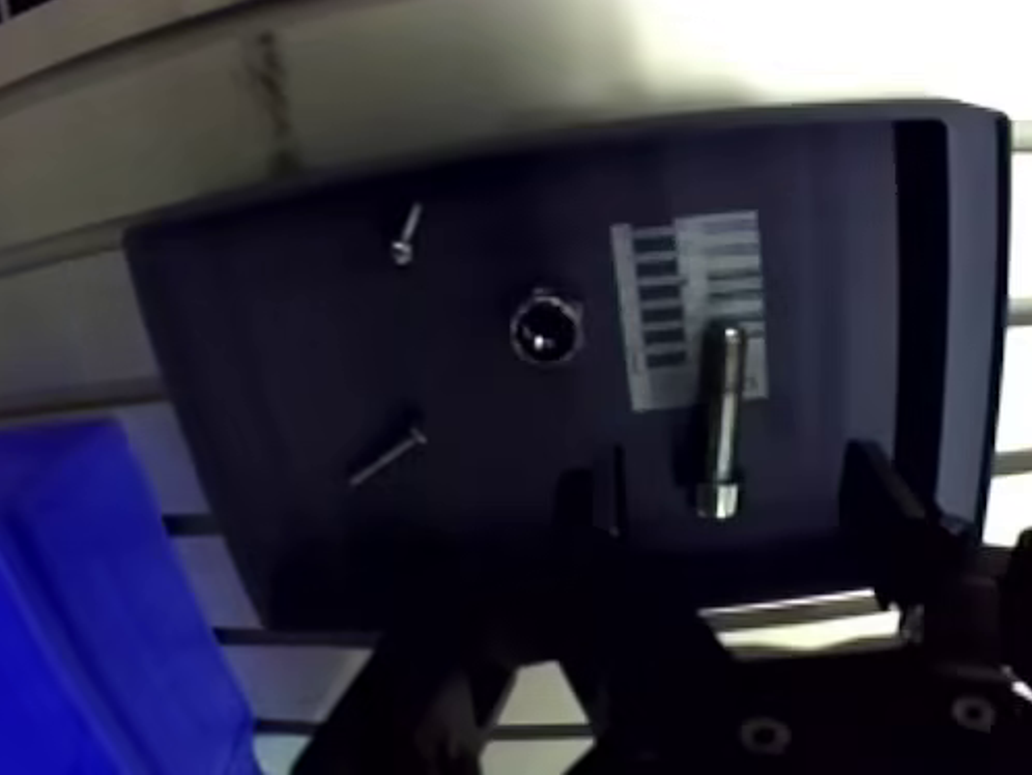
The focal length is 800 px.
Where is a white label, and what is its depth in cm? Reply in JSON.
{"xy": [686, 303], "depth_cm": 19.7}
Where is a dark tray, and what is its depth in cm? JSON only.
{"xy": [303, 328], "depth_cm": 20.1}
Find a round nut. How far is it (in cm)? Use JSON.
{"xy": [548, 328], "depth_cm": 19.4}
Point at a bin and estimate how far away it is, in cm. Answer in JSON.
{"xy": [36, 599], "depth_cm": 16.9}
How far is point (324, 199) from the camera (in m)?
0.19
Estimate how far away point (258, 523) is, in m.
0.21
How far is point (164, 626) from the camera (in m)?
0.23
